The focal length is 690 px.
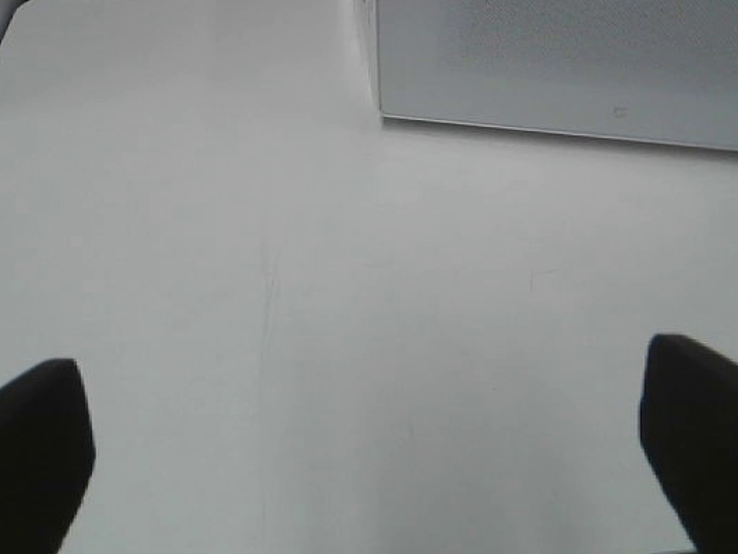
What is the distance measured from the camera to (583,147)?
1.712 feet

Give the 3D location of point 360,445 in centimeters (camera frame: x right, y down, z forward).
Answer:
(-0.5, 9.3, 38.9)

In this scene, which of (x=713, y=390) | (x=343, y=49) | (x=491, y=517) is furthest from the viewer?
(x=343, y=49)

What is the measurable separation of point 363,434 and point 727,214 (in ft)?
0.963

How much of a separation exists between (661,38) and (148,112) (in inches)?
15.85

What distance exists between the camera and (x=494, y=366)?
16.31 inches

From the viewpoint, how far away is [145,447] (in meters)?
0.396

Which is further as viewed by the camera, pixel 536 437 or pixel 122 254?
pixel 122 254

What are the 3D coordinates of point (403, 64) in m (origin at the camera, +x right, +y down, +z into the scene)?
(0.026, -0.155, 0.495)

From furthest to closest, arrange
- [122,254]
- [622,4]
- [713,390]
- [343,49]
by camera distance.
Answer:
[343,49] → [122,254] → [622,4] → [713,390]

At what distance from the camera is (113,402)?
414mm

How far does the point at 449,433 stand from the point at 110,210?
0.299 metres

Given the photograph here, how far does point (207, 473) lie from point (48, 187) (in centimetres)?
27.8

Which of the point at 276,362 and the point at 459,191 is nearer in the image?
the point at 276,362

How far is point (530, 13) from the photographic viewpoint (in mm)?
443

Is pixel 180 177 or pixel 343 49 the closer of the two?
pixel 180 177

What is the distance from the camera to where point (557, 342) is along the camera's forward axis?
42.2 cm

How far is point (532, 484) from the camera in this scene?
37.1 cm

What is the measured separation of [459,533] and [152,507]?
161 mm

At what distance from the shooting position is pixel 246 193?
0.514 metres

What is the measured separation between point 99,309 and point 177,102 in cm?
21.4

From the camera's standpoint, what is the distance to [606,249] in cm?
46.2

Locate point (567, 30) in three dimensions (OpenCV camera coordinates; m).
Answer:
(0.131, -0.163, 0.446)
